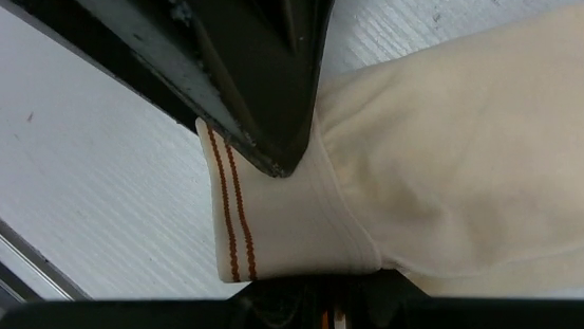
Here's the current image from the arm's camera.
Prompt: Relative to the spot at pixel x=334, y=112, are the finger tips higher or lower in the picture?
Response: lower

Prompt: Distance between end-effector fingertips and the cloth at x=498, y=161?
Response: 64 mm

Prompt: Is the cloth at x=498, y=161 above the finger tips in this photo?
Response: yes

